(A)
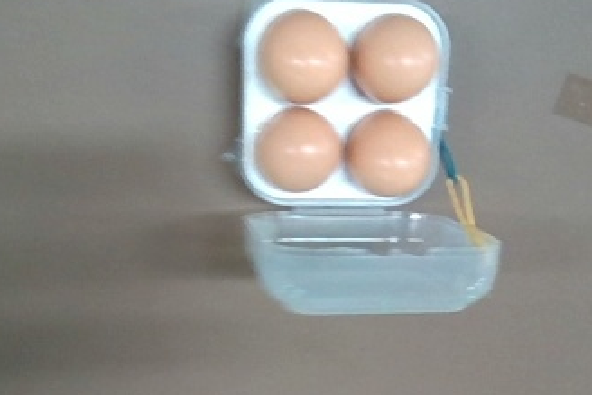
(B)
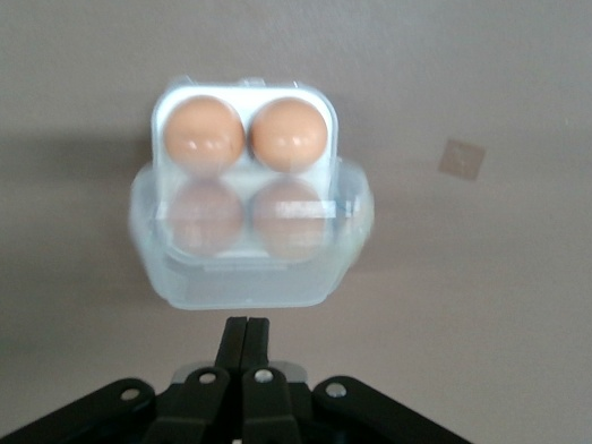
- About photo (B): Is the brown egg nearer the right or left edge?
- Left.
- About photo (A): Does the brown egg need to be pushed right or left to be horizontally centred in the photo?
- Left.
